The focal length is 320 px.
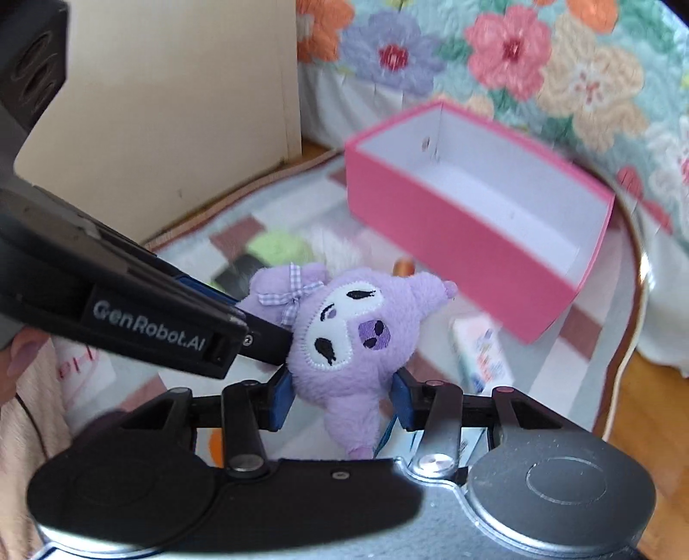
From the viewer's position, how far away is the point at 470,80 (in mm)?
391

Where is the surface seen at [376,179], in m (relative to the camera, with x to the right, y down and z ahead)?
(0.022, -0.107, 0.336)

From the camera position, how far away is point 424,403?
9.0cm

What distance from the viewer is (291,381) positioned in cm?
11.2

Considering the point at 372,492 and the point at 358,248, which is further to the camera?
the point at 358,248

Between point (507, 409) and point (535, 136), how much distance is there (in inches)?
17.37

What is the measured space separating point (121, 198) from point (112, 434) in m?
0.384

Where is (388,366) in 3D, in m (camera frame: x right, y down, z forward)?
(0.012, 0.032, 0.114)

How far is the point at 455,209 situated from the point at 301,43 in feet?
1.239

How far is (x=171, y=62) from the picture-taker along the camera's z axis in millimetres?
254

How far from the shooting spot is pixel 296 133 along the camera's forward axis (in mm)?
471

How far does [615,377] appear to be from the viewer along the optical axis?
294mm

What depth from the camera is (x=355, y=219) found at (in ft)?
1.345

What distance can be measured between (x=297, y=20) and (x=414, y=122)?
0.833 ft

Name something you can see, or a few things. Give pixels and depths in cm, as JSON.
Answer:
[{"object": "box", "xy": [457, 254], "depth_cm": 31.2}, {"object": "flowered bedspread", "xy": [538, 65], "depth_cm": 29.6}, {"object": "small printed carton", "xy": [482, 349], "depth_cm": 28.1}]

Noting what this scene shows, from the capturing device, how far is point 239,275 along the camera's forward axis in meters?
0.249

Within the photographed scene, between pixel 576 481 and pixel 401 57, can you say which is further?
pixel 401 57

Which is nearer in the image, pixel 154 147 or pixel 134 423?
pixel 134 423
